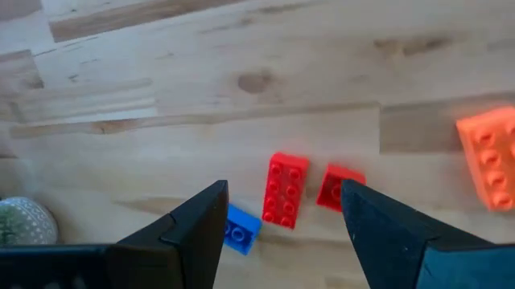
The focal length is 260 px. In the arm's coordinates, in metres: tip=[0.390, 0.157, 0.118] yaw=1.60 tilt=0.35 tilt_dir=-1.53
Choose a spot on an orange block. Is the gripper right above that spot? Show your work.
Orange block: at (485, 129)
Where the gripper would land: (327, 118)
Gap right in the picture ≈ 0.104 m
Gap up in the picture ≈ 0.006 m (measured parallel to the ground, though from here the point appears below the landing spot)
Picture right, in the arm's axes = (cos(yaw), sin(yaw)) = (cos(1.60), sin(1.60)) = (-0.029, 1.000)
Picture up, in the arm's axes = (-sin(yaw), cos(yaw)) = (-1.000, -0.029)
Move = gap right * picture right + gap up * picture up = 0.104 * (-0.029, 1.000) + 0.006 * (-1.000, -0.029) = (-0.009, 0.104) m
Goal = tip + move = (0.390, 0.157) + (-0.009, 0.104) = (0.381, 0.261) m
Distance to move = sqrt((-0.009)^2 + 0.104^2) = 0.104 m
Lined up (within 0.02 m)? 0.104 >= 0.02, so no
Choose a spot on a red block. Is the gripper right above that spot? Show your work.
Red block: at (288, 165)
Where the gripper would land: (327, 118)
Gap right in the picture ≈ -0.026 m
Gap up in the picture ≈ -0.038 m
Picture right, in the arm's axes = (cos(yaw), sin(yaw)) = (cos(1.60), sin(1.60)) = (-0.029, 1.000)
Picture up, in the arm's axes = (-sin(yaw), cos(yaw)) = (-1.000, -0.029)
Move = gap right * picture right + gap up * picture up = -0.026 * (-0.029, 1.000) + (-0.038) * (-1.000, -0.029) = (0.039, -0.025) m
Goal = tip + move = (0.390, 0.157) + (0.039, -0.025) = (0.429, 0.132) m
Distance to move = sqrt(0.039^2 + (-0.025)^2) = 0.046 m
Lined up (within 0.02 m)? 0.046 >= 0.02, so no
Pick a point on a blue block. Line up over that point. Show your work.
Blue block: at (242, 223)
Where the gripper would land: (327, 118)
Gap right in the picture ≈ -0.068 m
Gap up in the picture ≈ -0.106 m
Picture right, in the arm's axes = (cos(yaw), sin(yaw)) = (cos(1.60), sin(1.60)) = (-0.029, 1.000)
Picture up, in the arm's axes = (-sin(yaw), cos(yaw)) = (-1.000, -0.029)
Move = gap right * picture right + gap up * picture up = -0.068 * (-0.029, 1.000) + (-0.106) * (-1.000, -0.029) = (0.108, -0.065) m
Goal = tip + move = (0.390, 0.157) + (0.108, -0.065) = (0.498, 0.092) m
Distance to move = sqrt(0.108^2 + (-0.065)^2) = 0.126 m
Already lined up (within 0.02 m)? 0.126 >= 0.02, so no
